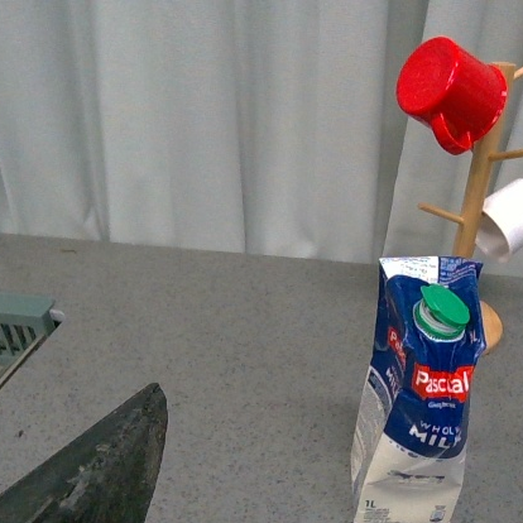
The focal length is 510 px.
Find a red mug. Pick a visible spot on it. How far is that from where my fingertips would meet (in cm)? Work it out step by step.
Where the fingertips would meet: pixel (371, 417), depth: about 10.2 cm
Red mug: pixel (451, 91), depth: about 40.0 cm
Ahead = object depth - fingertip depth = 40.0 - 10.2 = 29.8 cm
Right of the fingertips: about 9.0 cm
Down from the fingertips: about -19.6 cm
Distance = sqrt(ahead^2 + right^2 + down^2) = sqrt(29.8^2 + 9.0^2 + (-19.6)^2) = 36.8 cm
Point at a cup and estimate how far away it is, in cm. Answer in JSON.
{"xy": [517, 211], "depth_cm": 52.2}
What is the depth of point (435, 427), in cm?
28.9
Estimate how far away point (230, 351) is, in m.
0.545
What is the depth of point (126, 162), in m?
0.674
